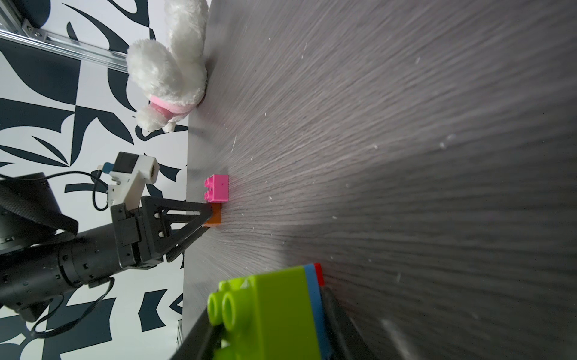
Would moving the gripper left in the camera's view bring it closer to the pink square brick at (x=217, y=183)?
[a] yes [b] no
a
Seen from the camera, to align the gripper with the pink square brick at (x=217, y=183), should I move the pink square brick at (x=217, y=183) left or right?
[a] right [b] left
a
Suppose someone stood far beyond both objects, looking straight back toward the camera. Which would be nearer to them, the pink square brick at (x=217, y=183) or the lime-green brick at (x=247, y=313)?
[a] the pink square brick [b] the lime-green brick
a
